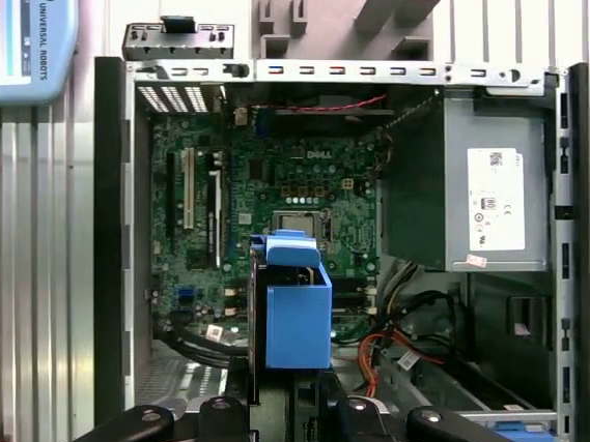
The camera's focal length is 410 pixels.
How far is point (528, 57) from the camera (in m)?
0.47
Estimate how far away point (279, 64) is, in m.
0.29
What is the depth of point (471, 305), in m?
0.45
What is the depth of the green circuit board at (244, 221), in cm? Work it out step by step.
True span ≈ 24.2 cm
Endpoints: (152, 221), (375, 221)
Span in the image = 375 - 152 = 223 px
Depth = focal length × true span / span in the image = 410 × 24.2 / 223 = 44.5 cm
